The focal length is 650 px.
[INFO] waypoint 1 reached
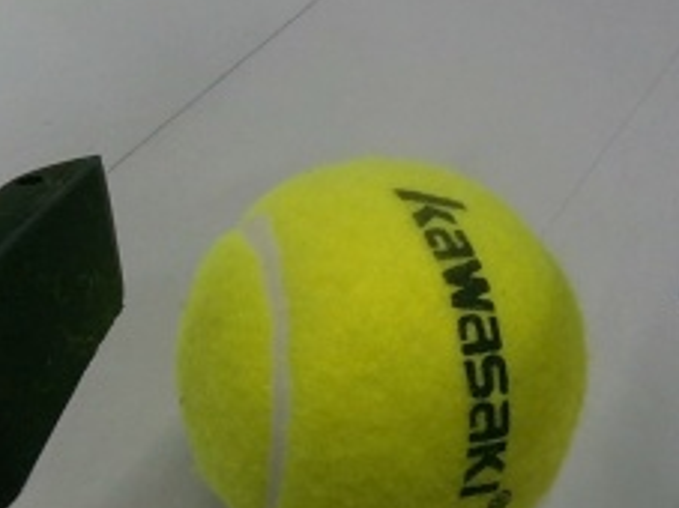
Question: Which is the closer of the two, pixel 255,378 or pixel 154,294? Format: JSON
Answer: {"estimate": "pixel 255,378"}

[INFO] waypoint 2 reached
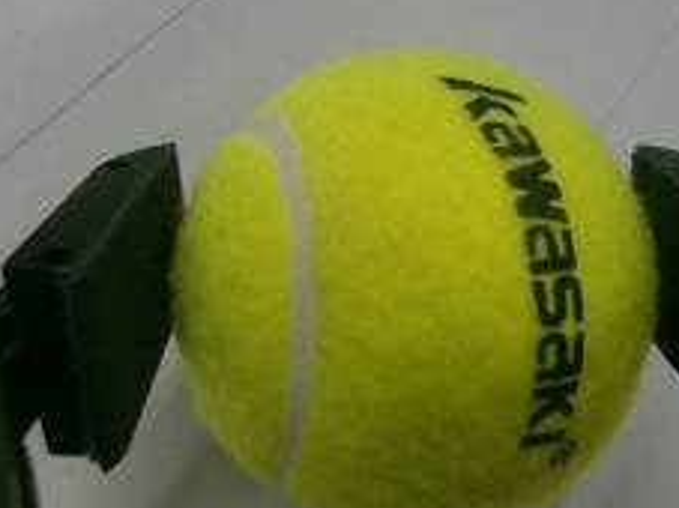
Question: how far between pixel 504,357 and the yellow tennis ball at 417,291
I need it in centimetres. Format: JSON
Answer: {"estimate_cm": 1.3}

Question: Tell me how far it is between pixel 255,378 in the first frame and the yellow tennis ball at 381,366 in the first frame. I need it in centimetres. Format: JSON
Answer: {"estimate_cm": 1.7}

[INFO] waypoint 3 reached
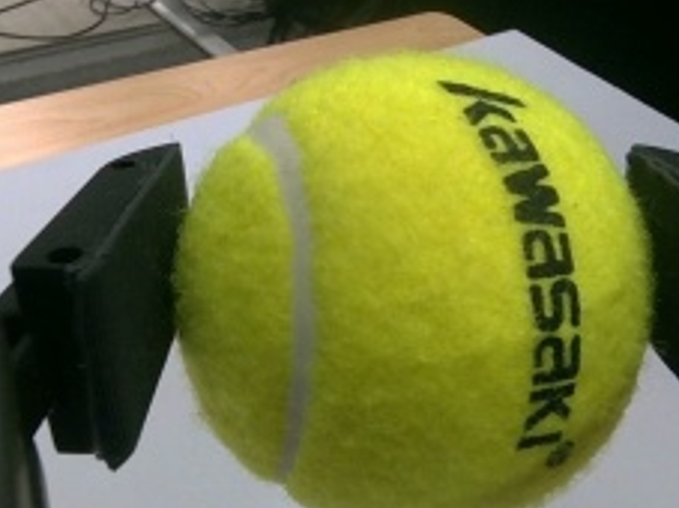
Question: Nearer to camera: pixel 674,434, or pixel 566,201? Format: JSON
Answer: {"estimate": "pixel 566,201"}

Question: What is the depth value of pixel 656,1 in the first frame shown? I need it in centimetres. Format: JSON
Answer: {"estimate_cm": 20.2}

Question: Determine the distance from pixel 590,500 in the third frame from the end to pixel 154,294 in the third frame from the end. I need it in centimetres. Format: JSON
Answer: {"estimate_cm": 10.5}

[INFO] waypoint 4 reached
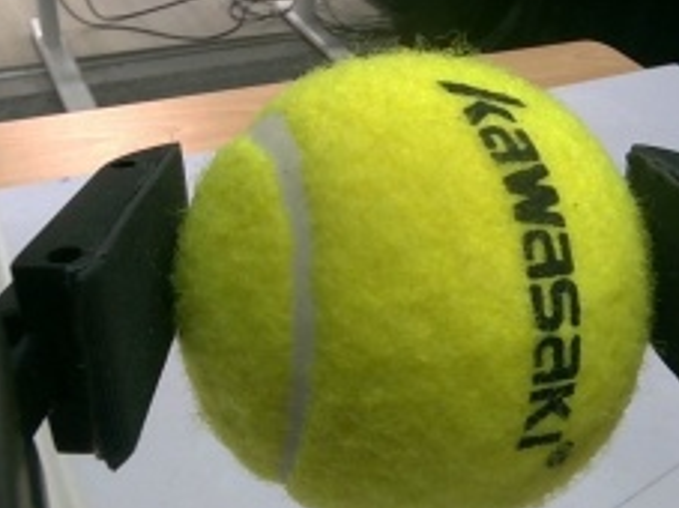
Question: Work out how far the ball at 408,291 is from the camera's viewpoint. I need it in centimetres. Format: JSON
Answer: {"estimate_cm": 7.6}

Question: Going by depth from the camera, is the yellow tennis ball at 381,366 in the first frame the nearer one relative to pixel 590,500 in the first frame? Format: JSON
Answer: {"estimate": true}

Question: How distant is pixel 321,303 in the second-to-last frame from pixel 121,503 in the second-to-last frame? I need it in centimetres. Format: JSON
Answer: {"estimate_cm": 21.6}

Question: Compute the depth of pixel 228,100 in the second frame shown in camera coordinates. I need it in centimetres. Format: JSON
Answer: {"estimate_cm": 14.1}

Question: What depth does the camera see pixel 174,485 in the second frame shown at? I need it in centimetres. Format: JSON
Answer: {"estimate_cm": 11.3}

